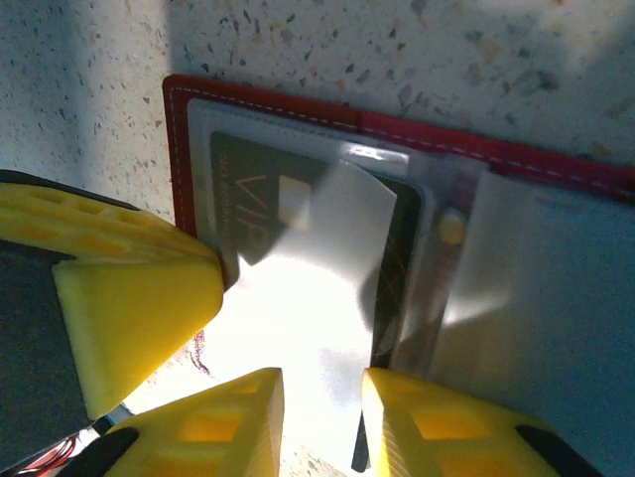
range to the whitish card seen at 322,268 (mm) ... 89
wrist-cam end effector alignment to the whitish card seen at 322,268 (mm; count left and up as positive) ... 1, 27
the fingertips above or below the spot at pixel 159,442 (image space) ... above
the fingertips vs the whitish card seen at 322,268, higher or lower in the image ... lower
